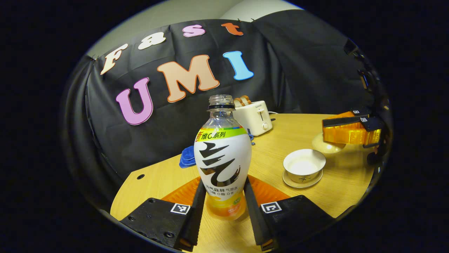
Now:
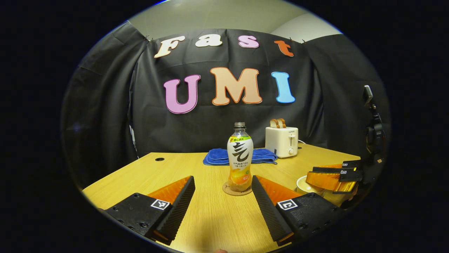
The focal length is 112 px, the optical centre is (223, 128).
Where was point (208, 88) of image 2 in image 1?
[160, 87]
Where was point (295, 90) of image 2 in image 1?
[251, 64]
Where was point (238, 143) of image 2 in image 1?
moved
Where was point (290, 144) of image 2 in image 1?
[262, 119]
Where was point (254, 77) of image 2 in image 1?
[205, 63]
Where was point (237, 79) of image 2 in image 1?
[187, 69]
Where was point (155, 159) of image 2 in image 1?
[137, 178]
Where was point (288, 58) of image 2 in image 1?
[238, 37]
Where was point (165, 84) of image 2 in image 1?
[117, 98]
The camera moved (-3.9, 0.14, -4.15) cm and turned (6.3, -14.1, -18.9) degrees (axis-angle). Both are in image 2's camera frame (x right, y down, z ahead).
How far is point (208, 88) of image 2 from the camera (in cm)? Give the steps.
In image 1: (160, 87)
Lens distortion: too large to triangulate
Estimated depth ≈ 70.5 cm
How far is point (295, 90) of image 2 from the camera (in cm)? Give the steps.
In image 1: (251, 64)
Lens distortion: too large to triangulate
Estimated depth ≈ 75.0 cm
